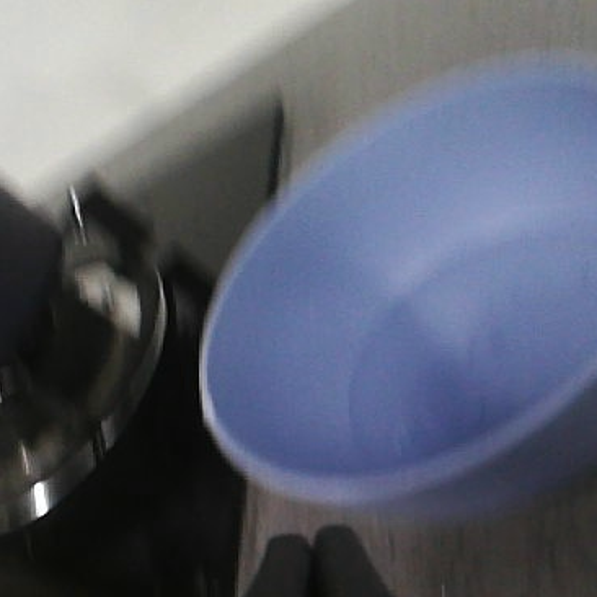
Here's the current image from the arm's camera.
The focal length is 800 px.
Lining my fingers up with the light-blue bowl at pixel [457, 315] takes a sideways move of 5.1 cm right.
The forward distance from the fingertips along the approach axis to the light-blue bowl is 16.6 cm.
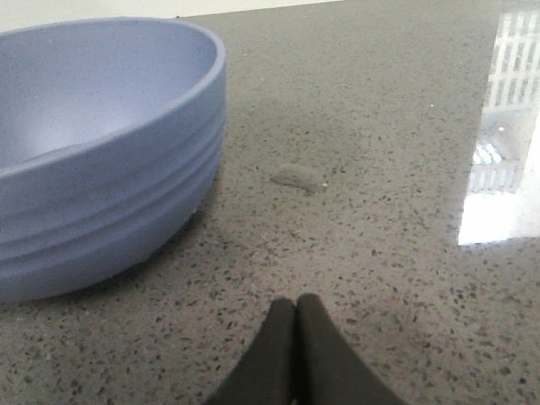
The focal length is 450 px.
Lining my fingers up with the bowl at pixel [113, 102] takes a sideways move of 8.7 cm left.
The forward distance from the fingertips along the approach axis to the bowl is 12.5 cm.
